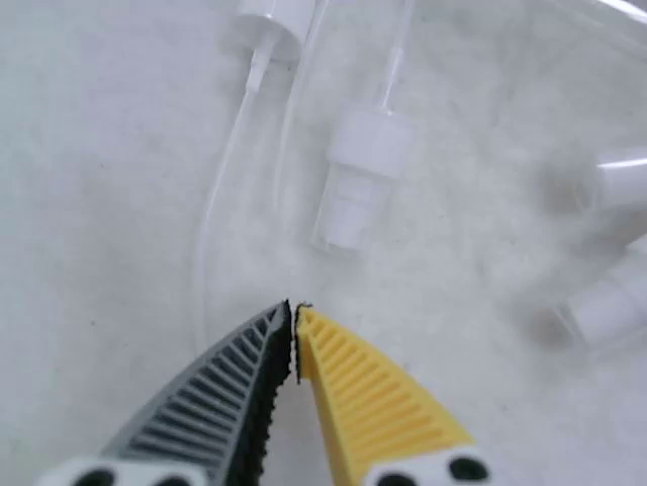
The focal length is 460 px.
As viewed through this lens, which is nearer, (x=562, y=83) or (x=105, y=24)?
(x=562, y=83)

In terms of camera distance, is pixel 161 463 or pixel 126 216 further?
pixel 126 216

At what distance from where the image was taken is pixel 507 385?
0.129m

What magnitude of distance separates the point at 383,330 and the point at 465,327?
0.078 ft

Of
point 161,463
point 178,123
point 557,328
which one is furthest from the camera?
point 178,123

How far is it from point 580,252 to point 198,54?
0.463 feet

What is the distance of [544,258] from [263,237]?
85 millimetres

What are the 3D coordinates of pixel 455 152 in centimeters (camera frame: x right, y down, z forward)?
(3.9, -2.8, 13.8)

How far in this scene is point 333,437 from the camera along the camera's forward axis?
91 millimetres

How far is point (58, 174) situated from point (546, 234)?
17.2cm

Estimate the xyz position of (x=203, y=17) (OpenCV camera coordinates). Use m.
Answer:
(-0.044, -0.082, 0.165)

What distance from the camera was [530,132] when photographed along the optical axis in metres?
0.134

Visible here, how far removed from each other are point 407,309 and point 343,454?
61 mm

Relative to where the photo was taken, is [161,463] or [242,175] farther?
[242,175]

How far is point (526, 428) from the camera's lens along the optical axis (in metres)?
0.127

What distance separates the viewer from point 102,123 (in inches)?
6.75

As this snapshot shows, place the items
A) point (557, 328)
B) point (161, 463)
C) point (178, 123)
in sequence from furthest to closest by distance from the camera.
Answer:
point (178, 123) → point (557, 328) → point (161, 463)

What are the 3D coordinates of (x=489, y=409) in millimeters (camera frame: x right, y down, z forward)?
(46, 47, 129)

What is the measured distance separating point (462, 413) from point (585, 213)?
66 millimetres

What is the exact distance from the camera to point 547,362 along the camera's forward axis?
0.417 feet

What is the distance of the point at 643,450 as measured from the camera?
0.119 m

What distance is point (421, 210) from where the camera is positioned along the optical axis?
0.139 m

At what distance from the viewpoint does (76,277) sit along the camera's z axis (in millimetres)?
167
